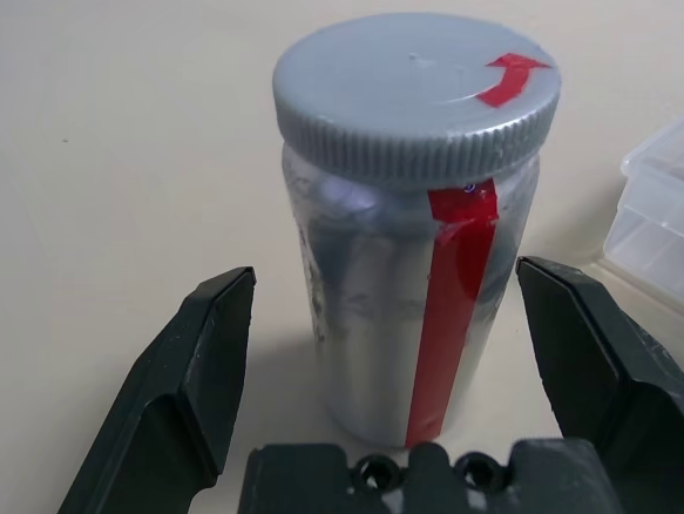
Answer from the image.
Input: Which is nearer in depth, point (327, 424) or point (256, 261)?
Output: point (327, 424)
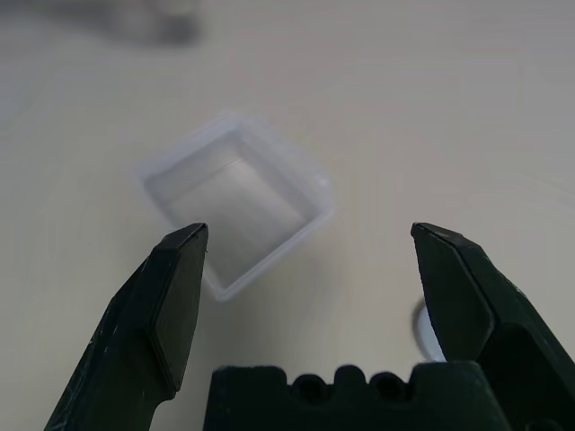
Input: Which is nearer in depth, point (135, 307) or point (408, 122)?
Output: point (135, 307)
